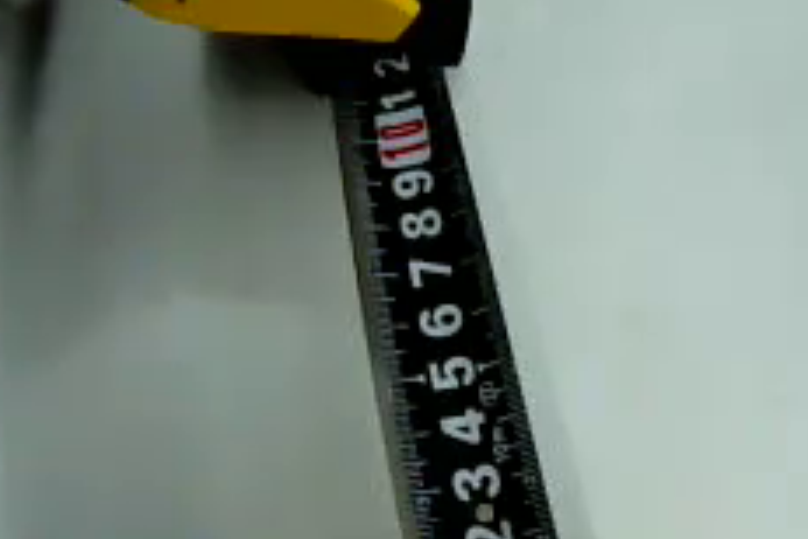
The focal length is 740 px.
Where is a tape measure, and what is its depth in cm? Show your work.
Pixel: (456, 421)
Endpoints: (377, 379), (510, 347)
Apparent size = √((510 - 377)² + (379 - 347)²) = 137 px
Physical size ≈ 2.3 cm
Depth = focal length · physical size / apparent size = 740 · 2.3 / 137 = 12.4 cm
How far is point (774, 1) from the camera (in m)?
0.177
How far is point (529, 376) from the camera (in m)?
0.145
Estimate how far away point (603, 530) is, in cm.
13.3
